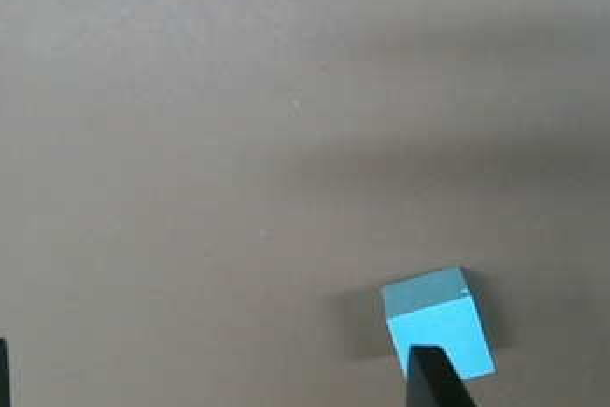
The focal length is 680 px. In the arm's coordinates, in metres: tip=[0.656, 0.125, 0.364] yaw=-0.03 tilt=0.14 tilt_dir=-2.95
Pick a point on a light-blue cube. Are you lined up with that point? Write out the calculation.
Light-blue cube: pixel (430, 308)
Going straight down, the gripper lands at: (305, 147)
Error right in the image: about 0.090 m
Error up in the image: about -0.106 m
Image right, in the arm's axes = (cos(yaw), sin(yaw)) = (cos(-0.03), sin(-0.03)) = (1.000, -0.030)
Image up, in the arm's axes = (-sin(yaw), cos(yaw)) = (0.030, 1.000)
Move = error right * image right + error up * image up = 0.090 * (1.000, -0.030) + (-0.106) * (0.030, 1.000) = (0.087, -0.109) m
New position = tip + move = (0.656, 0.125) + (0.087, -0.109) = (0.743, 0.016) m
Distance to move = sqrt(0.087^2 + (-0.109)^2) = 0.139 m
Lined up (within 0.02 m)? 0.139 >= 0.02, so no
